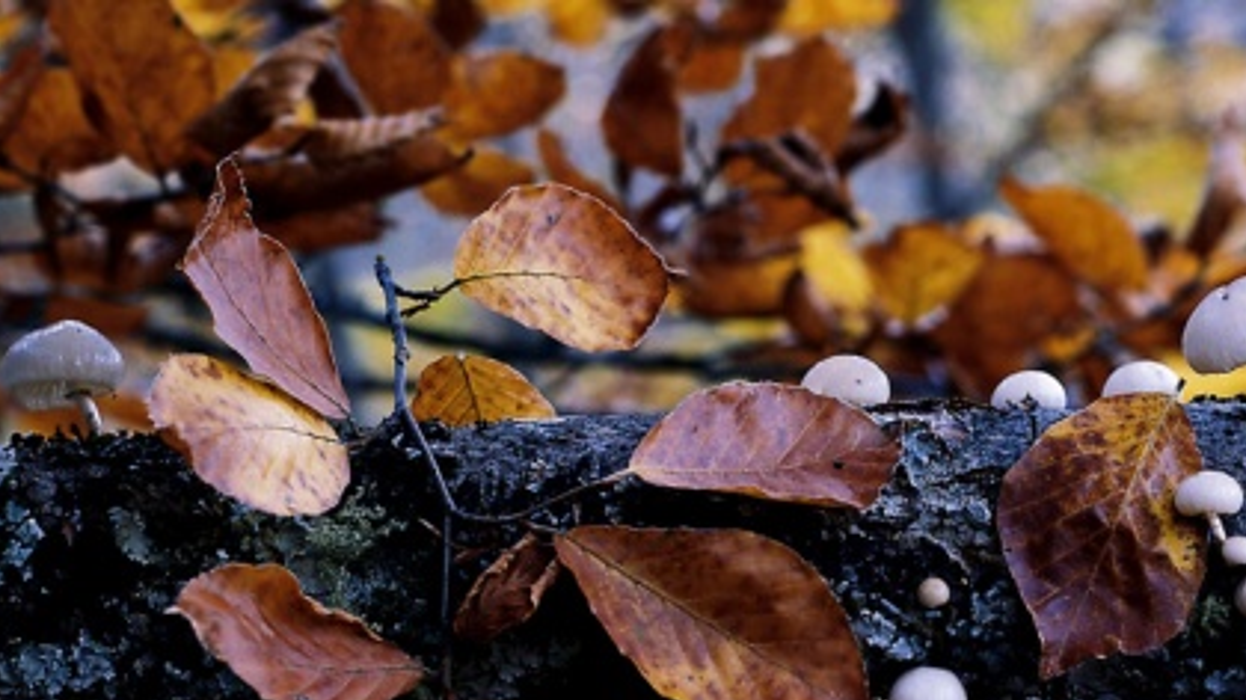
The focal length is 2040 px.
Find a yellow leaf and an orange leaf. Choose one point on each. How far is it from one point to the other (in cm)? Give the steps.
Yellow leaf: at (250, 437), depth ≈ 37.9 cm
Orange leaf: at (725, 627), depth ≈ 38.8 cm
Difference in the image plane ≈ 9.5 cm
Depth difference = 38.8 − 37.9 = 0.9 cm
Total distance = √(difference in the image plane² + depth difference²) = √(9.5² + 0.9²) = 9.5 cm
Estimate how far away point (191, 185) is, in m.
0.541
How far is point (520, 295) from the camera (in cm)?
42.6
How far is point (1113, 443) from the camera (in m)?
0.420
